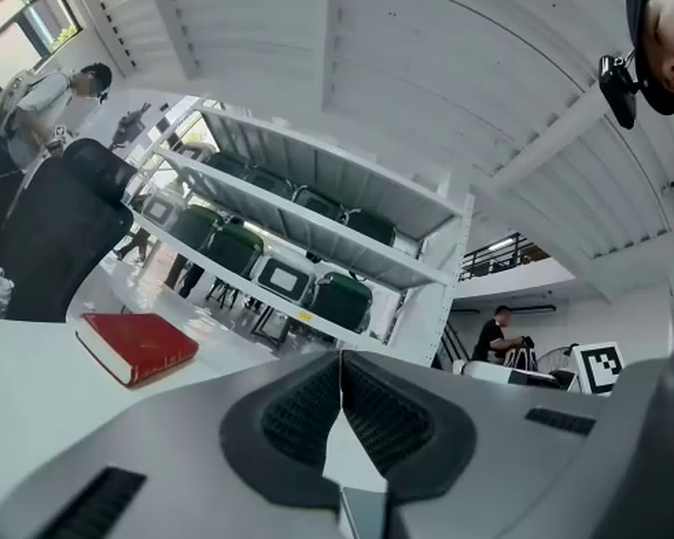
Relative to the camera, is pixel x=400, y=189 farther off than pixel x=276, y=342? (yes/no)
No
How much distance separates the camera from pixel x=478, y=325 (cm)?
Maybe 530.7 cm.
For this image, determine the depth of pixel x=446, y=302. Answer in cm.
Somewhere near 101.2 cm.
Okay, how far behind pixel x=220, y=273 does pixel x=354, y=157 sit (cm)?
Roughly 20.6 cm.
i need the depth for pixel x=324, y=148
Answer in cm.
111.2 cm or so.
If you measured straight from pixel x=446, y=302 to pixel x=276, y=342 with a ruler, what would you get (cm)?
Around 312.6 cm.
